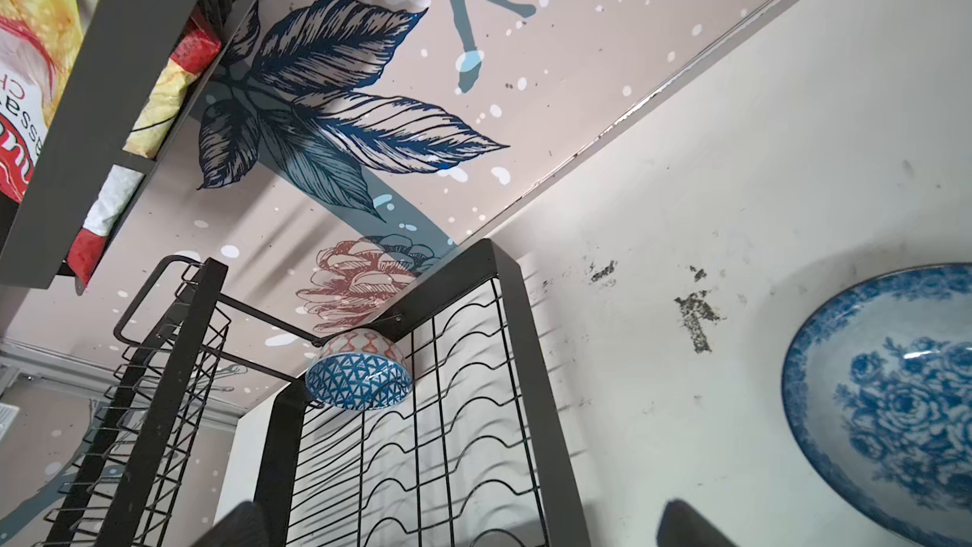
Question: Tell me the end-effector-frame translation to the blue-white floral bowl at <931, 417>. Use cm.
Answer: right: 23.5, then down: 5.4, then forward: 8.7

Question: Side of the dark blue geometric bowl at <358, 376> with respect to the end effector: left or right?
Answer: left

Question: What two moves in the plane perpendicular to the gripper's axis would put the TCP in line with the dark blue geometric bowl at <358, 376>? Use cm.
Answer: left: 11.4, then down: 19.8

